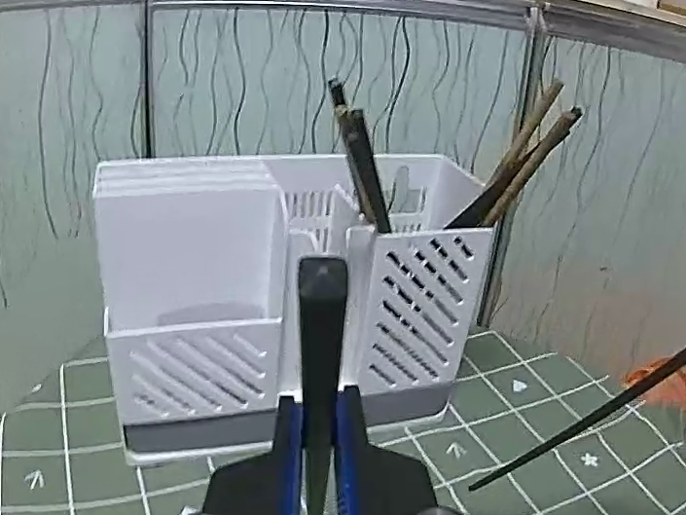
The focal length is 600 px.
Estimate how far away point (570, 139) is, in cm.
69.2
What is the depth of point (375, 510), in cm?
8.5
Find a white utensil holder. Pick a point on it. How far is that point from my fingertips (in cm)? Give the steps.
Where the fingertips would meet: pixel (311, 427), depth ≈ 13.1 cm
White utensil holder: pixel (201, 308), depth ≈ 35.5 cm
Forward = object depth − fingertip depth = 35.5 − 13.1 = 22.4 cm
Right of the fingertips ≈ -6.6 cm
Down from the fingertips ≈ -1.3 cm
Distance = √(forward² + right² + down²) = √(22.4² + (-6.6)² + (-1.3)²) = 23.4 cm
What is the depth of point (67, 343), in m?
0.81
